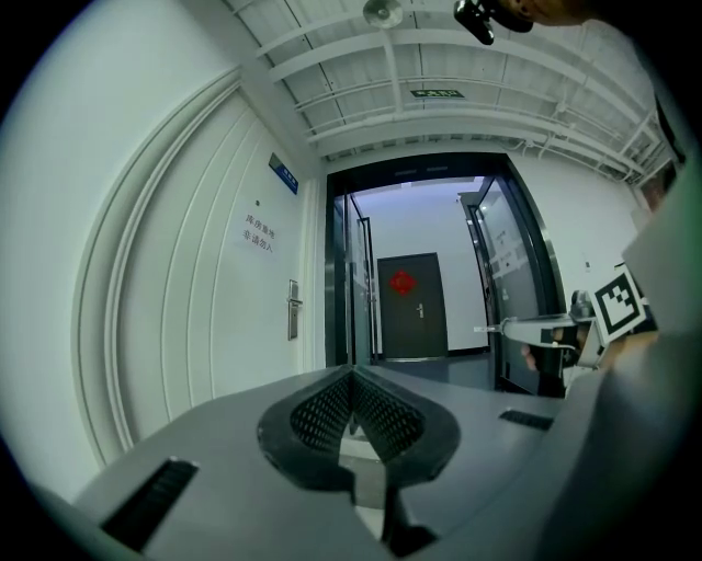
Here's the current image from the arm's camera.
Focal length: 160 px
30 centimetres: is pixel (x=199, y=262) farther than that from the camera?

yep

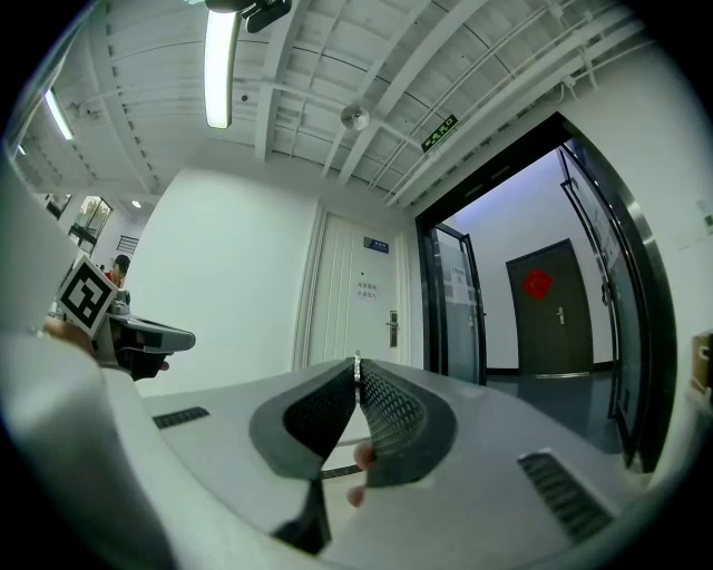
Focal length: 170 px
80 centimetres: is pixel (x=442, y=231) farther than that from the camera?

yep

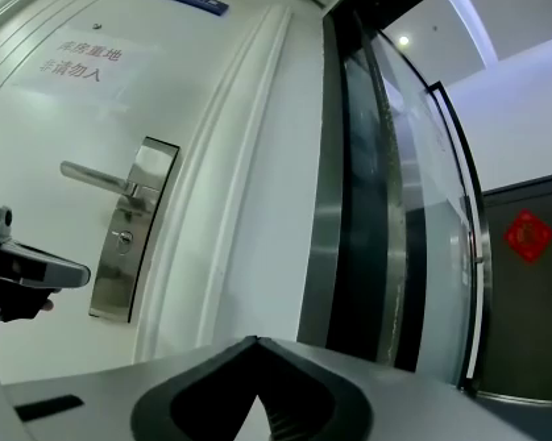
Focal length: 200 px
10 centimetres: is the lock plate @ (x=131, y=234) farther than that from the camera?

yep

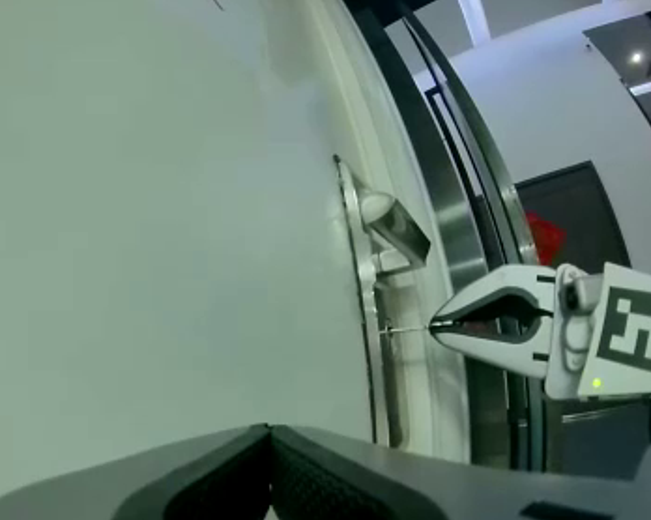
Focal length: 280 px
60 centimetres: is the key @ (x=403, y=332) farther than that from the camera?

nope

